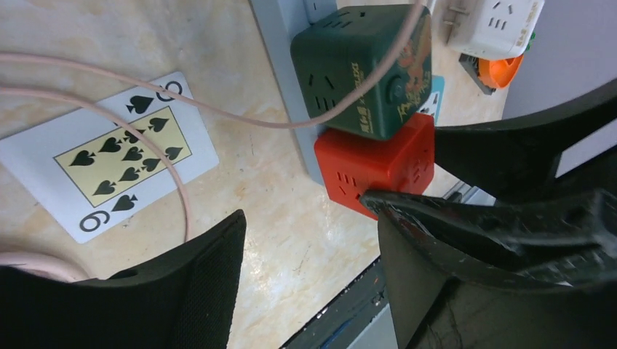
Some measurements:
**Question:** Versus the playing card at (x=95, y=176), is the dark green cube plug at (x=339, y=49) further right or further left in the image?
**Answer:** Right

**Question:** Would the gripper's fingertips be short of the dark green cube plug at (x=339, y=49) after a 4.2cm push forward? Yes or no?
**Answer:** Yes

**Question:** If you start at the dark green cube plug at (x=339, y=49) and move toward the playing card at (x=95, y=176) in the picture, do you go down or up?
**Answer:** Down

